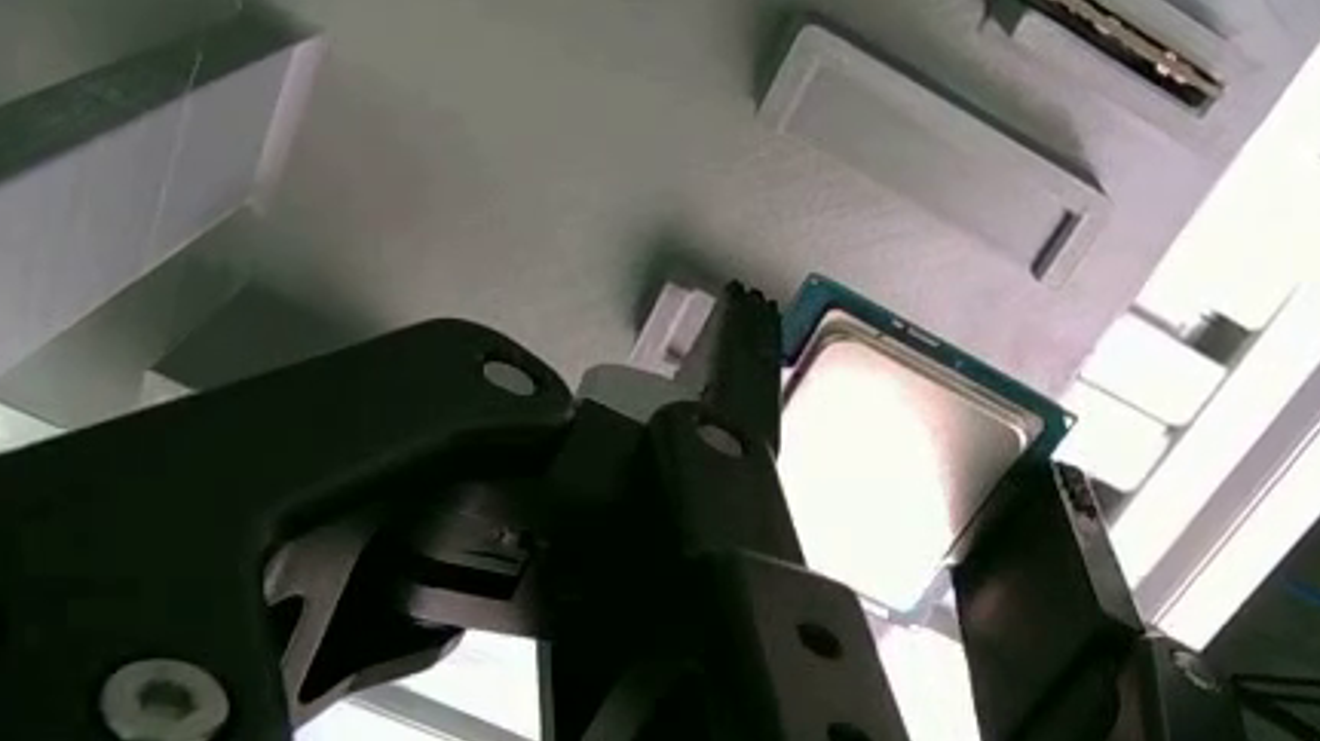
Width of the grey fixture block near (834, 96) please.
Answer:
1.7cm.
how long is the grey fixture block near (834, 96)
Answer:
5.8cm.
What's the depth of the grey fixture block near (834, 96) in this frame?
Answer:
18.9cm.
